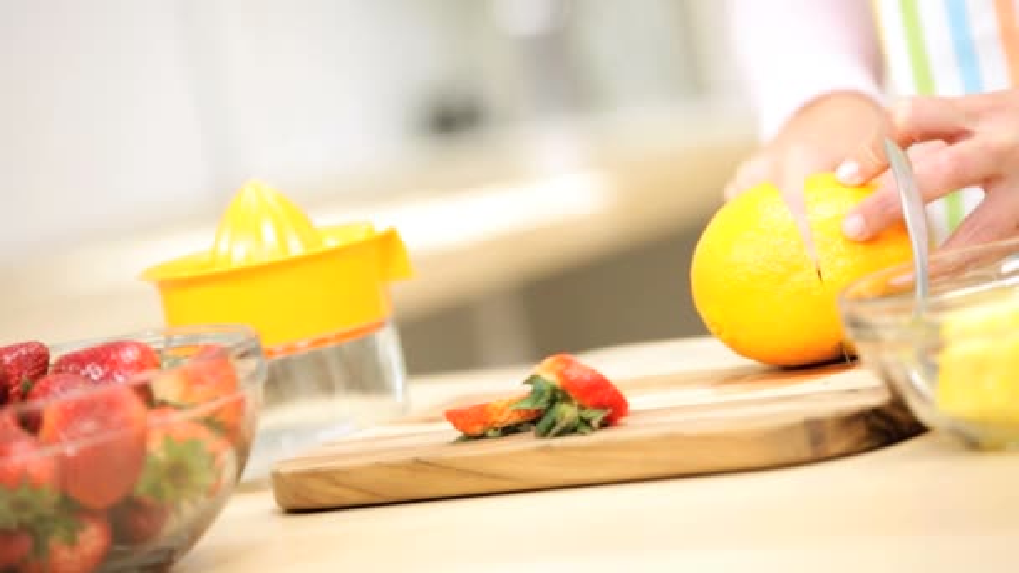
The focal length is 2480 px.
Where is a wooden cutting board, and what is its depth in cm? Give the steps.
Pixel: (624, 449)
Edges: (272, 485), (900, 404)
Size in the image = sqrt((900 - 272)**2 + (485 - 404)**2) = 633 px
True size ~ 22.9 cm
Distance = focal length * true size / size in the image = 2480 * 22.9 / 633 = 89.7 cm
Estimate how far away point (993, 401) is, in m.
0.802
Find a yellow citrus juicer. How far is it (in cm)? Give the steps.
Pixel: (300, 315)
Edges: (227, 208), (371, 419)
Size in the image = sqrt((371 - 227)**2 + (419 - 208)**2) = 255 px
True size ~ 11.2 cm
Distance = focal length * true size / size in the image = 2480 * 11.2 / 255 = 108.9 cm
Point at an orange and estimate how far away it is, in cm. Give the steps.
Pixel: (783, 272)
Edges: (706, 325), (872, 191)
Size in the image = sqrt((872 - 706)**2 + (325 - 191)**2) = 213 px
True size ~ 8.4 cm
Distance = focal length * true size / size in the image = 2480 * 8.4 / 213 = 97.8 cm
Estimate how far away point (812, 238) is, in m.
0.973
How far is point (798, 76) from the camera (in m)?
1.324
